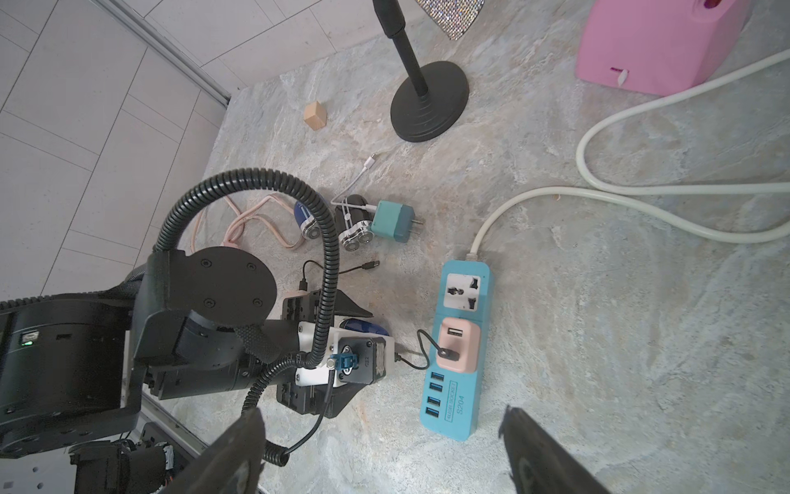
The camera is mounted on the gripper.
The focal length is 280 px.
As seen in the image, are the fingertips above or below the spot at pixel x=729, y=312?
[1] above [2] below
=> 2
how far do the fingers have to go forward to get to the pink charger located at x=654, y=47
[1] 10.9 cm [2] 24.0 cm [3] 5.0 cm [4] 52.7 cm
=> 2
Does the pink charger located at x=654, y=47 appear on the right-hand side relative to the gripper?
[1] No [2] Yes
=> 2
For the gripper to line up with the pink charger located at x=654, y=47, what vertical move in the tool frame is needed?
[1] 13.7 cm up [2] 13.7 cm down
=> 1
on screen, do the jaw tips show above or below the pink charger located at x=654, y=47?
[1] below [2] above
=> 1
